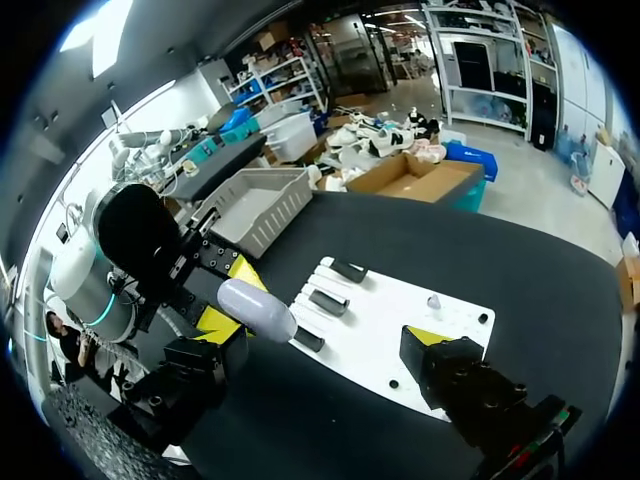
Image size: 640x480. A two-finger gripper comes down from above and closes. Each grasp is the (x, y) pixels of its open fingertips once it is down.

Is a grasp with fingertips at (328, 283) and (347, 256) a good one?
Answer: Yes

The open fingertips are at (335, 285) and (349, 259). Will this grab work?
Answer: Yes

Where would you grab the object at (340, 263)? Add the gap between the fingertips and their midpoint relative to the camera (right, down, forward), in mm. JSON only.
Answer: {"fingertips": [[344, 285], [356, 265]], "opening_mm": 41, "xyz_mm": [41, 38, 329]}

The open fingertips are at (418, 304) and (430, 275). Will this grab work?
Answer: No

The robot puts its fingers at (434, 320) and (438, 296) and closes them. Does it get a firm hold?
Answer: Yes

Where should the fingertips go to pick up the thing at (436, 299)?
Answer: [[418, 304], [446, 311]]

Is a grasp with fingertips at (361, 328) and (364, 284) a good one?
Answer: No

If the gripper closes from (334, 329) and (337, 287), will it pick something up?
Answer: Yes

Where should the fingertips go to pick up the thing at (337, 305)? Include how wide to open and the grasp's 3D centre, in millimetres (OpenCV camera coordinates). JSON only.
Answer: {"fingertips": [[324, 320], [338, 295]], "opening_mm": 43, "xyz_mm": [11, 84, 304]}

